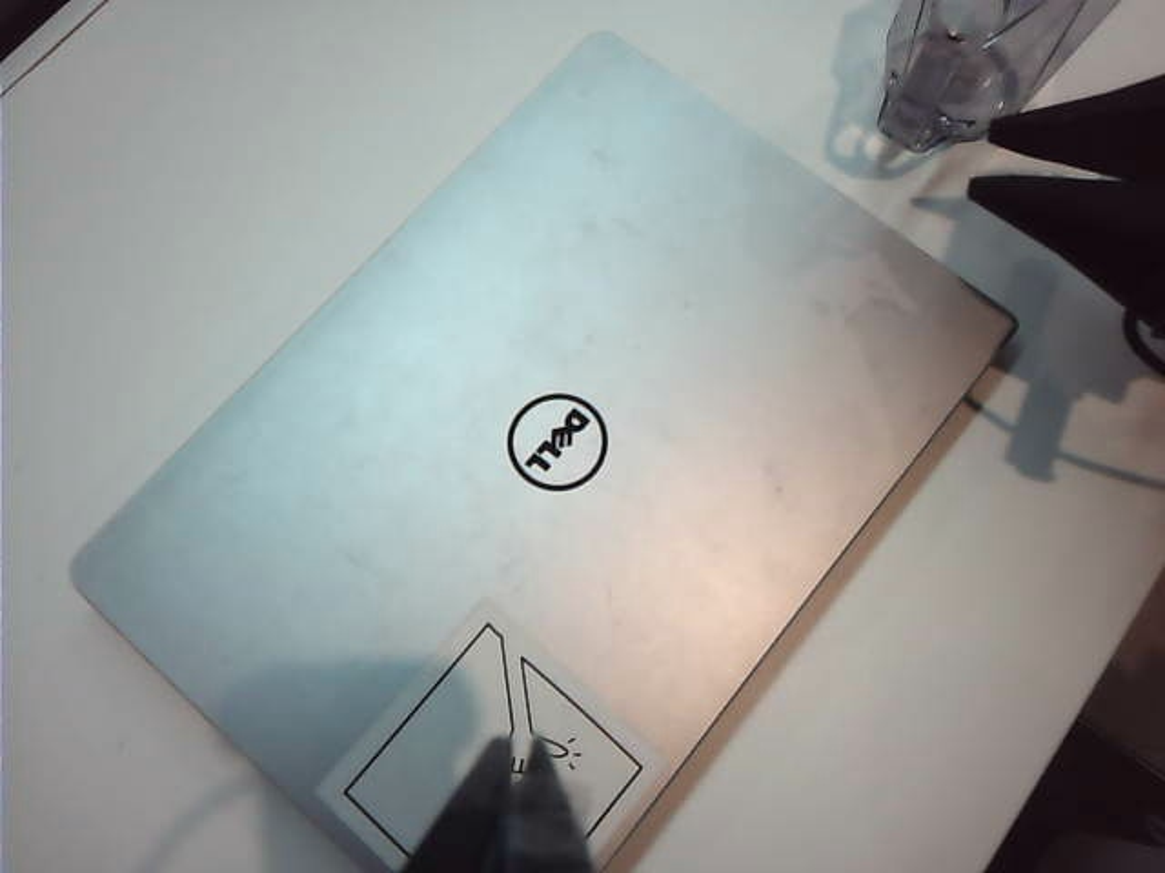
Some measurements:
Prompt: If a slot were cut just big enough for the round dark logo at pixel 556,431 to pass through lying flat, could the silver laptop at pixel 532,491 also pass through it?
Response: no

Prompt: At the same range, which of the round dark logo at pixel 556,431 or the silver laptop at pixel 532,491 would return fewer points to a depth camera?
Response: the round dark logo

